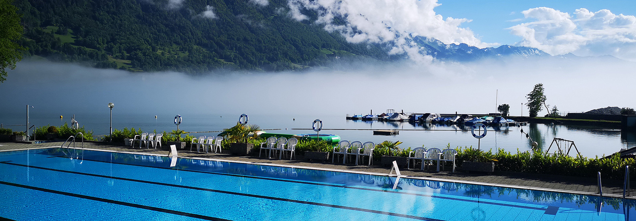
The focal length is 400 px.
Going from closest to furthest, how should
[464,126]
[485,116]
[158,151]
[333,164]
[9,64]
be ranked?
[333,164], [158,151], [9,64], [464,126], [485,116]

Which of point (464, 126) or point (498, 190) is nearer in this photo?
point (498, 190)

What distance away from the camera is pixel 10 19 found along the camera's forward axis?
70.9ft

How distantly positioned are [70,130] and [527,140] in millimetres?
34005

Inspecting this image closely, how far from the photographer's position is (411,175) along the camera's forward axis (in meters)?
10.1

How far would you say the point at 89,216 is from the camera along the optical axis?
6.53 metres

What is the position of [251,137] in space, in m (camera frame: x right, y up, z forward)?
(-2.87, -1.16, 17.17)

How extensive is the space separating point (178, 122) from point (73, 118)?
309 inches

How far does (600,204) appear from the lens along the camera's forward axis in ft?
23.2

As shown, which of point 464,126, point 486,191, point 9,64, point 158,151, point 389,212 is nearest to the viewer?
point 389,212

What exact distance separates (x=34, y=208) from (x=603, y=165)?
11.6 meters

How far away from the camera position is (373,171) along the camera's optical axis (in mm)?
10812

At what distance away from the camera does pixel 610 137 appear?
125 feet

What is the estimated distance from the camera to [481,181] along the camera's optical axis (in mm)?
9227

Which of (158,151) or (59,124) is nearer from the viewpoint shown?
(158,151)

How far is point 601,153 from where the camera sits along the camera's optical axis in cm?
2400

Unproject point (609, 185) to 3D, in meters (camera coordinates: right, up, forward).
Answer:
(6.32, -1.63, 8.59)

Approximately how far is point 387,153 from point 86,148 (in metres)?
12.4

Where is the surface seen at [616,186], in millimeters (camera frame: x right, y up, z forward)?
(6435, -1633, 8523)

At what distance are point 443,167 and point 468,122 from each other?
5960 centimetres

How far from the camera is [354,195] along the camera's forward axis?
26.7ft

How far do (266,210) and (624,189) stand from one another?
21.2ft
